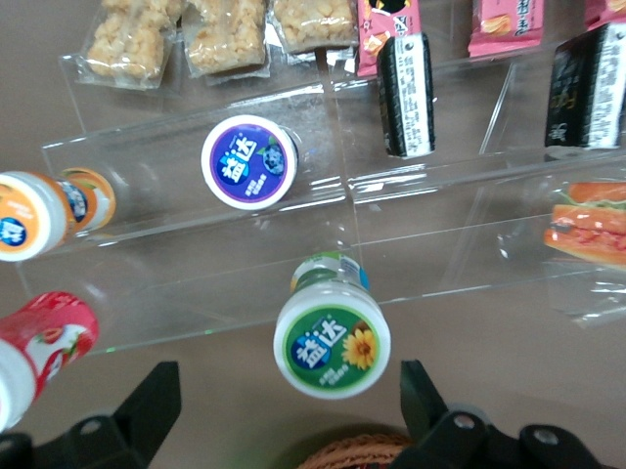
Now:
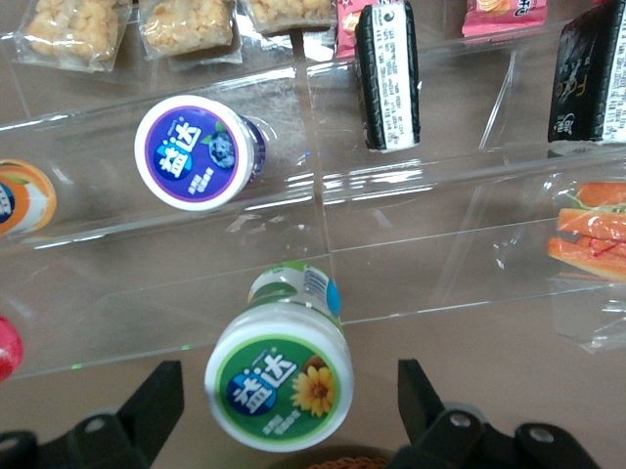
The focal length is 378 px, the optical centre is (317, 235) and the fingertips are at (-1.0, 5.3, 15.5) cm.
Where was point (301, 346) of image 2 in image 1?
[350, 313]
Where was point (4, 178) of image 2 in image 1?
[79, 184]
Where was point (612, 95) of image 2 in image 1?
[597, 108]
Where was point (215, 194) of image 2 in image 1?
[267, 196]
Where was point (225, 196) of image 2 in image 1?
[275, 198]
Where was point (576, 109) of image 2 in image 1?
[567, 120]
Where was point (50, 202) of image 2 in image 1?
[111, 204]
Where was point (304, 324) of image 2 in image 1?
[351, 297]
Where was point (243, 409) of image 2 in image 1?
[304, 365]
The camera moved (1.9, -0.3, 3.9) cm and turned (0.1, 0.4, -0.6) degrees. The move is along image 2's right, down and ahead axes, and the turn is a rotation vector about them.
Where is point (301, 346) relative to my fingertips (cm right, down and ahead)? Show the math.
Same point in image 1: (350, 313)
Lens distortion: small
Without the rotation = (350, 313) rotated by (-0.1, -0.4, 0.6) degrees = (347, 314)
Shift in x = 347 - 301 = 46 px
Pixels from centre = 347 - 317 = 30 px
Depth = (focal length * move right - pixels from centre * move ahead) / shift = (378 * 1.9 - 30 * 3.9) / 46 = (718.2 - 117) / 46 = 601.2 / 46 = 13.1 cm
Right of the camera = (x - centre x) * depth / focal length = (301 - 317) * 13.1 / 378 = -0.6 cm
Down from the camera = (y - centre y) * depth / focal length = (346 - 235) * 13.1 / 378 = 3.8 cm
From the fingertips = (right, down, depth) - fingertips = (-0.6, 3.8, 13.1) - (-1.0, 5.3, 15.5) = (0.4, -1.5, -2.4) cm
Would closing now pinch that exact spot? maybe
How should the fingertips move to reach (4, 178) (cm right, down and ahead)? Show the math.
Same point in image 1: (79, 184)
Lens distortion: small
Without the rotation = (79, 184) rotated by (-0.1, -0.4, 0.6) degrees = (76, 182)
Shift in x = 76 - 4 = 72 px
Pixels from centre = 76 - 317 = -241 px
Depth = (focal length * move right - pixels from centre * move ahead) / shift = (378 * 1.9 - (-241) * 3.9) / 72 = (718.2 - (-939.9)) / 72 = 1658.1 / 72 = 23.0 cm
Right of the camera: about -19.3 cm
Down from the camera: about -3.5 cm
From the fingertips = (right, down, depth) - fingertips = (-19.3, -3.5, 23.0) - (-1.0, 5.3, 15.5) = (-18.3, -8.8, 7.5) cm
Would closing now pinch that exact spot? no
